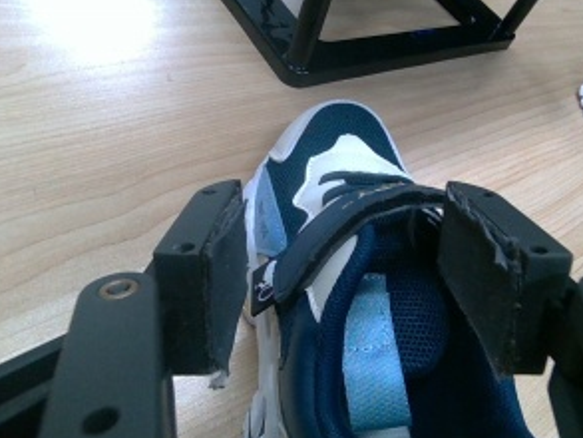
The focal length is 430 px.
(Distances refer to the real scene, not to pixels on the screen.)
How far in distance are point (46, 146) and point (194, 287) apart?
18.5 cm

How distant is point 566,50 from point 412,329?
476 mm

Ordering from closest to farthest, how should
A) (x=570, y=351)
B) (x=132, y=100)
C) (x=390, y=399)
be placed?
1. (x=570, y=351)
2. (x=390, y=399)
3. (x=132, y=100)

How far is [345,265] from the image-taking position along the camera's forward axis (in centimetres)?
11.0

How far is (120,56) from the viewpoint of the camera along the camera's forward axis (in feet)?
0.89

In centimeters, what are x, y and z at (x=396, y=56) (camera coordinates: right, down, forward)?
(8.3, -12.7, 33.4)

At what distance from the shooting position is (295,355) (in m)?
0.10

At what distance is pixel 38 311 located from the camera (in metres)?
0.18

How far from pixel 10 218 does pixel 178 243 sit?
157 millimetres

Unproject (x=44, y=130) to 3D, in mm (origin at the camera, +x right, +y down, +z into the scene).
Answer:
(-127, -46, 229)

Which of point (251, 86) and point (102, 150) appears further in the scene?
point (251, 86)

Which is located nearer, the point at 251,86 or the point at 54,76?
the point at 54,76

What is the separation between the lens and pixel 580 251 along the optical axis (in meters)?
0.28

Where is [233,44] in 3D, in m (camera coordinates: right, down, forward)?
(-0.040, -0.122, 0.306)

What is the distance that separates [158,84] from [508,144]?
10.18 inches

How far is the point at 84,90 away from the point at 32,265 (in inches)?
4.34

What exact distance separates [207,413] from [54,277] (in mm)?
87

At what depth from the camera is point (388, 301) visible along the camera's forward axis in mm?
122

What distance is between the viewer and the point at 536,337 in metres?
0.08

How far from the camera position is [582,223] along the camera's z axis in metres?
0.30

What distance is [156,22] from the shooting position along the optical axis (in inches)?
11.70

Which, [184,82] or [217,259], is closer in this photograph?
[217,259]

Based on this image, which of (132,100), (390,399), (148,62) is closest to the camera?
(390,399)
